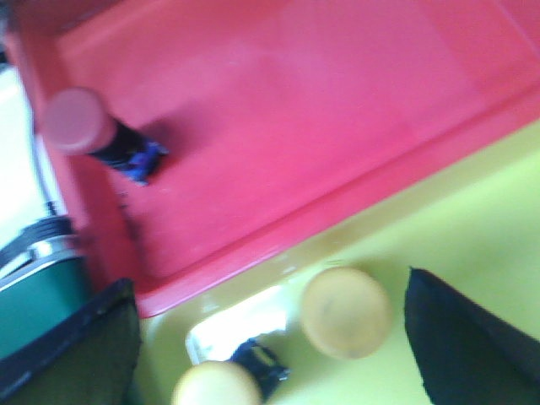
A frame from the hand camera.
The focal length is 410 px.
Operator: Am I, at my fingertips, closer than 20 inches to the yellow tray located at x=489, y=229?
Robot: yes
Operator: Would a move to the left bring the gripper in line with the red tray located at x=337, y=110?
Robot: no
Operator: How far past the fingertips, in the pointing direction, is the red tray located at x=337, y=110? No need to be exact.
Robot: ~0.18 meters
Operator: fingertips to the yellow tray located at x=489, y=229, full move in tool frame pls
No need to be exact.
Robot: 0.13 meters to the right, 0.03 meters down and 0.12 meters forward
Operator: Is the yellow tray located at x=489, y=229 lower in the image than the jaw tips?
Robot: no
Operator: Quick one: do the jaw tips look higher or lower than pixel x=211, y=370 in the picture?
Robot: higher
